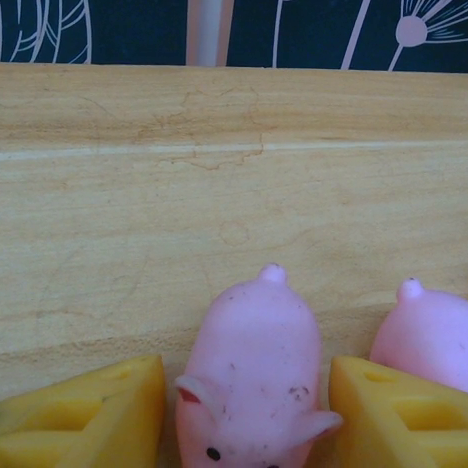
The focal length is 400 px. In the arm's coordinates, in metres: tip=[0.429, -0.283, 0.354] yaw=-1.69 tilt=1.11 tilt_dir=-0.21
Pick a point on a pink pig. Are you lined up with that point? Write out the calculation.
Pink pig: pixel (248, 412)
Spot straight below the gripper: (247, 374)
Error right in the image ~ -0.003 m
Error up in the image ~ -0.012 m
Image right, in the arm's axes = (cos(yaw), sin(yaw)) = (cos(-1.69), sin(-1.69)) = (-0.119, -0.993)
Image up, in the arm's axes = (-sin(yaw), cos(yaw)) = (0.993, -0.119)
Move = error right * image right + error up * image up = -0.003 * (-0.119, -0.993) + (-0.012) * (0.993, -0.119) = (-0.012, 0.004) m
Goal = tip + move = (0.429, -0.283) + (-0.012, 0.004) = (0.417, -0.279) m
Distance to move = sqrt((-0.012)**2 + 0.004**2) = 0.013 m
Lined up (within 0.02 m)? 0.013 < 0.02, so yes
